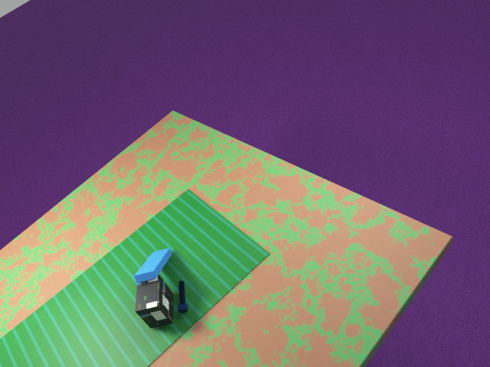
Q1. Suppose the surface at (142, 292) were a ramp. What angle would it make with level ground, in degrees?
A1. 0

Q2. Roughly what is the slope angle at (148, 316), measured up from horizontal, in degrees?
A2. 90

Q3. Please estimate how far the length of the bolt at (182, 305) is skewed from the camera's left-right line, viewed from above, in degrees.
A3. 81

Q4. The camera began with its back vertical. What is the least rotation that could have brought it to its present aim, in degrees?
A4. 45

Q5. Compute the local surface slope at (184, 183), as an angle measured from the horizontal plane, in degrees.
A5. 0

